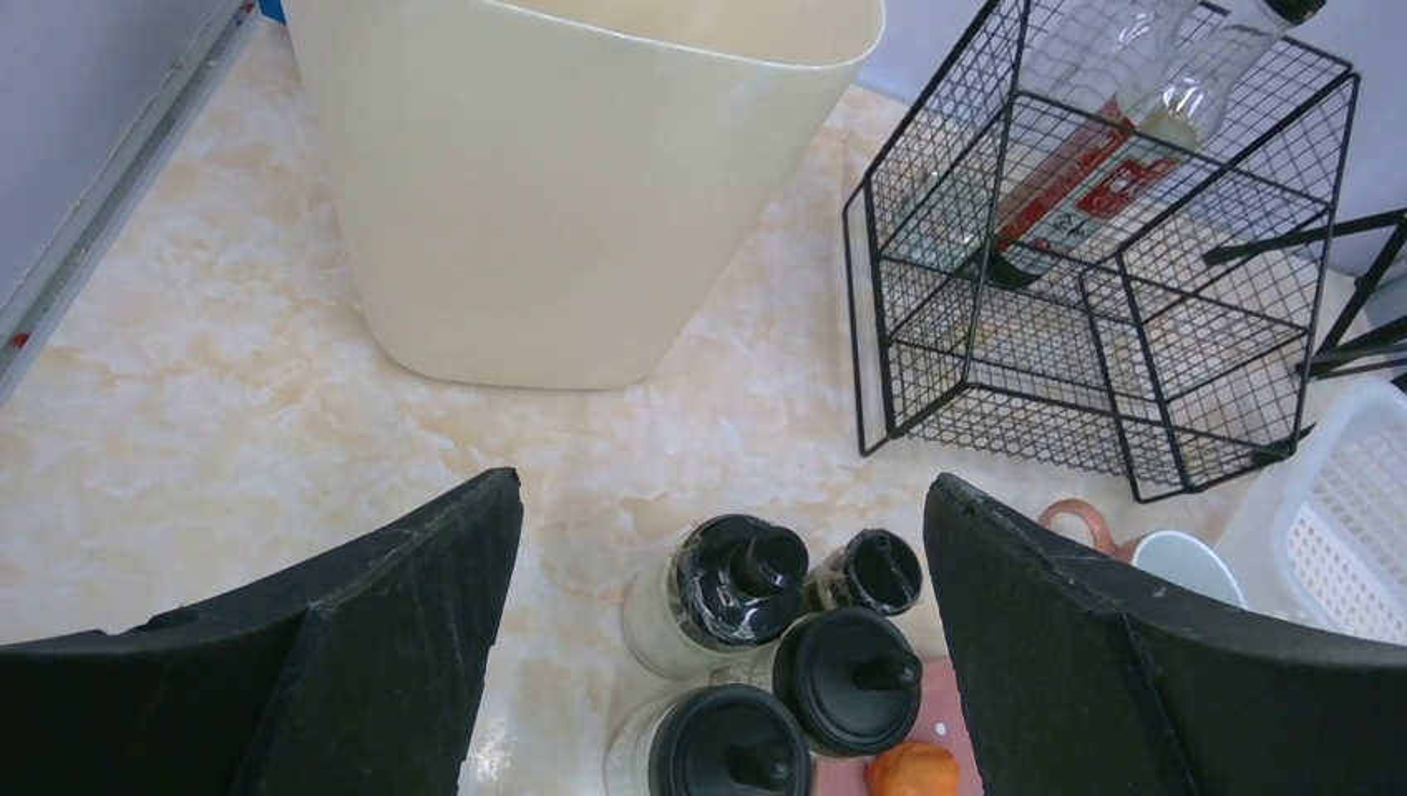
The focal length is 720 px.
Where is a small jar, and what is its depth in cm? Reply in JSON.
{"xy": [710, 604], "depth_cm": 29.9}
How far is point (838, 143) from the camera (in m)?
0.63
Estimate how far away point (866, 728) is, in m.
0.30
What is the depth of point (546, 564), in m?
0.39
